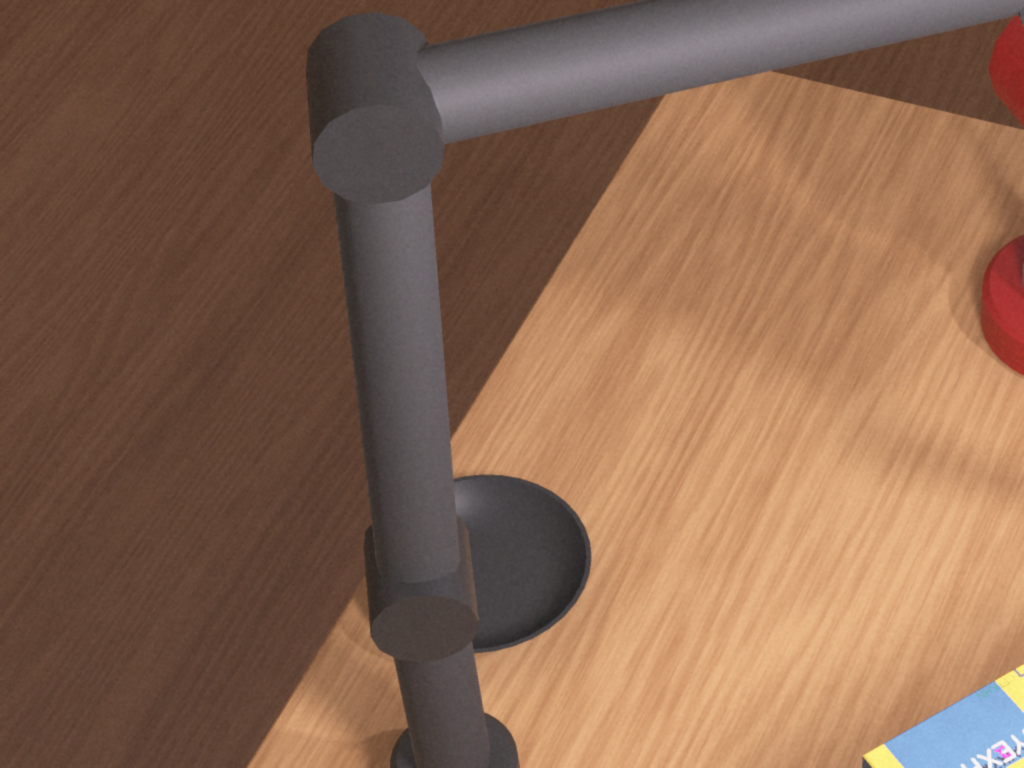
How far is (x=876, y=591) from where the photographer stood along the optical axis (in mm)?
1446

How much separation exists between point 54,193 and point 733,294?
1.53 m

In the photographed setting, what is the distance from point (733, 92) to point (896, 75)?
1291 mm

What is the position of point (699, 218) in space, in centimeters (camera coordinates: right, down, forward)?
(12.2, -10.7, 166.2)

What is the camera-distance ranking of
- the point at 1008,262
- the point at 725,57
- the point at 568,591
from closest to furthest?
the point at 725,57
the point at 568,591
the point at 1008,262

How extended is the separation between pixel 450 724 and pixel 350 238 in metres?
0.34

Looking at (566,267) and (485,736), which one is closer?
(485,736)

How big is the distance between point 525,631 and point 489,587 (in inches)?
1.73

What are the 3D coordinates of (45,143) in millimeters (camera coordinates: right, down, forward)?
(-555, -286, 3043)

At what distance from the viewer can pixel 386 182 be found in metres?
1.01

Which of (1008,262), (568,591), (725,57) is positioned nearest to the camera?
(725,57)

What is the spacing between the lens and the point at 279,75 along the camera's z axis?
3.09 m

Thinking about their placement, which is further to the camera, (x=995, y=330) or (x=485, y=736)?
(x=995, y=330)

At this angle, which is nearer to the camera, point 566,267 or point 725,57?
point 725,57

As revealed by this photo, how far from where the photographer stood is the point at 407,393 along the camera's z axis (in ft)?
3.66

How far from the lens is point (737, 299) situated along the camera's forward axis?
1610mm

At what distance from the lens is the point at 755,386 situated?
1.56 meters

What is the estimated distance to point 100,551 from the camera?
102.71 inches

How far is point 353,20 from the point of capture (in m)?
1.02

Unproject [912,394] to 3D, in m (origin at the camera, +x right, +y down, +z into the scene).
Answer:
(0.242, 0.006, 1.543)

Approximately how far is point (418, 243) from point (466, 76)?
0.261 feet

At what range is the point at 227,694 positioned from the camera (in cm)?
247.3

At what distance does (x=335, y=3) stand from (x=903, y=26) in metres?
2.14
